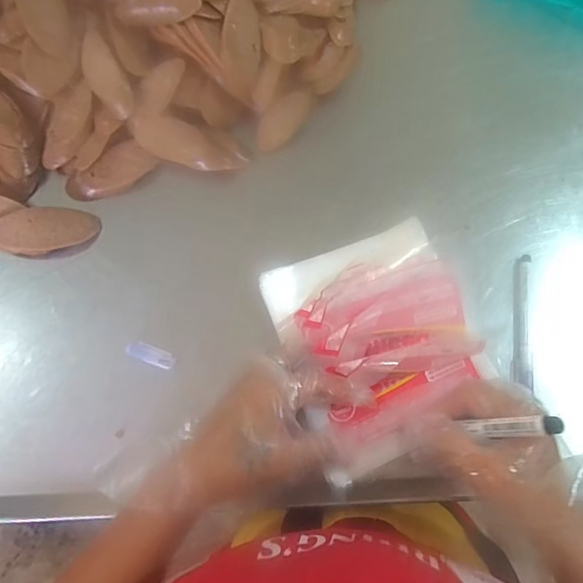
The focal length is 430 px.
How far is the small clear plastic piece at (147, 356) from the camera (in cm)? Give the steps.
Edge pixels: (126, 345), (175, 365)
Real size ~ 4.6 cm
Apparent size = sqrt((175 - 126)**2 + (365 - 345)**2) = 53 px
Depth = focal length * real size / apparent size = 430 * 4.6 / 53 = 37.3 cm
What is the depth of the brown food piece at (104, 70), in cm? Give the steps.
Edge pixels: (83, 35), (131, 114)
Real size ~ 9.1 cm
Apparent size = sqrt((131 - 83)**2 + (114 - 35)**2) = 92 px
Depth = focal length * real size / apparent size = 430 * 9.1 / 92 = 42.5 cm
